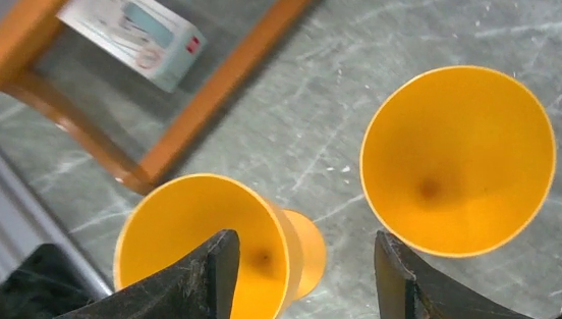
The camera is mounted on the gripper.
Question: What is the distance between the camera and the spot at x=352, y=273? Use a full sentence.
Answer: In camera coordinates, the spot at x=352, y=273 has a depth of 13.5in.

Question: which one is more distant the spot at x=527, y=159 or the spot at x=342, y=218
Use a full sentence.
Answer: Measured from the camera, the farther of the spot at x=527, y=159 and the spot at x=342, y=218 is the spot at x=342, y=218.

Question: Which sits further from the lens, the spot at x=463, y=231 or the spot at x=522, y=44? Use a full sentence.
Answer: As for the spot at x=522, y=44 and the spot at x=463, y=231, the farther away is the spot at x=522, y=44.

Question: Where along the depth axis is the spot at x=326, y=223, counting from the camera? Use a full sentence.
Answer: Along the camera's viewing axis, the spot at x=326, y=223 is 14.0in out.

